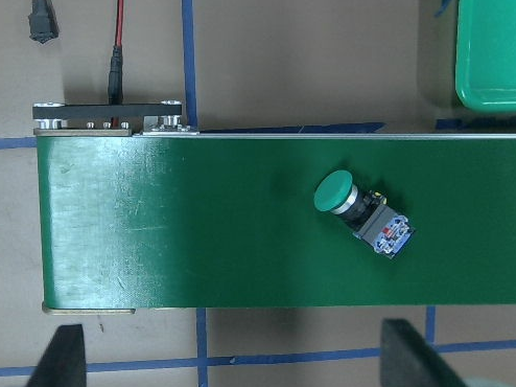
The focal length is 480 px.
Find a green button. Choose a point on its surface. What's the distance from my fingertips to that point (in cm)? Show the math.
Where the fingertips would meet: pixel (228, 332), depth ≈ 16.0 cm
Green button: pixel (332, 190), depth ≈ 39.9 cm
Forward = object depth − fingertip depth = 39.9 − 16.0 = 23.9 cm
Right of the fingertips ≈ 10.4 cm
Down from the fingertips ≈ -3.1 cm
Total distance = √(forward² + right² + down²) = √(23.9² + 10.4² + (-3.1)²) = 26.2 cm
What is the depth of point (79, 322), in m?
0.502
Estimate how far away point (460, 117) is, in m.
0.475
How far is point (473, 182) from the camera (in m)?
0.410
